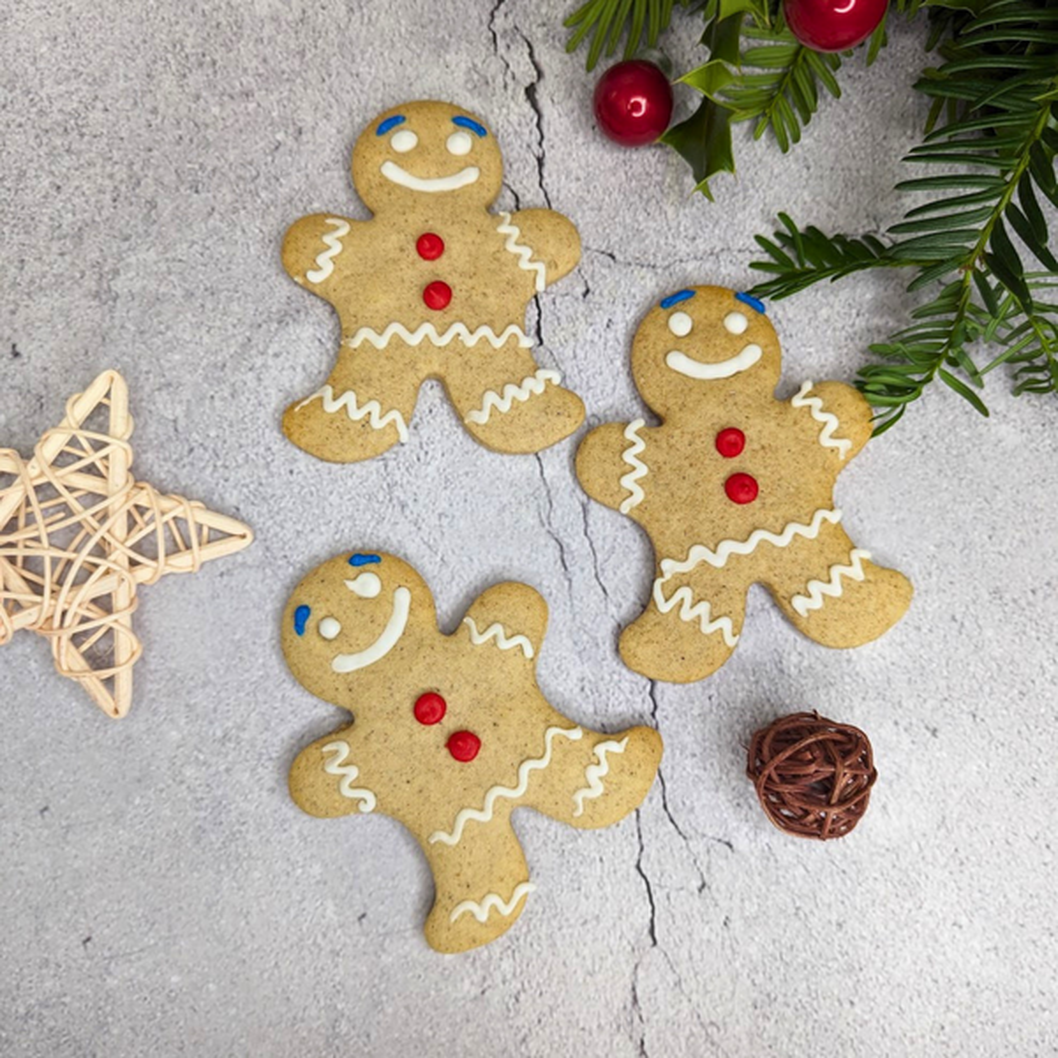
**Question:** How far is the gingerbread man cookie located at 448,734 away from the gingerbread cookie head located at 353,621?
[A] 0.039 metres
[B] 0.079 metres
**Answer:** A

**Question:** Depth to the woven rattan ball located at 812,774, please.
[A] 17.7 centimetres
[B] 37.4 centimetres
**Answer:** B

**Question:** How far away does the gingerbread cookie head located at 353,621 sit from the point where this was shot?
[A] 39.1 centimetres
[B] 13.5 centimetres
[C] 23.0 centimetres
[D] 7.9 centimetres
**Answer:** A

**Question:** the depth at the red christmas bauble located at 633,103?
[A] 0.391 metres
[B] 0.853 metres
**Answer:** A

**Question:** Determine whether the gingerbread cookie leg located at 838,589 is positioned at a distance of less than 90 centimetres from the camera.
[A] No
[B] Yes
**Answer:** B

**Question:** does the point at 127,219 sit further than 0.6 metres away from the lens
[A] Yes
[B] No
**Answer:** B

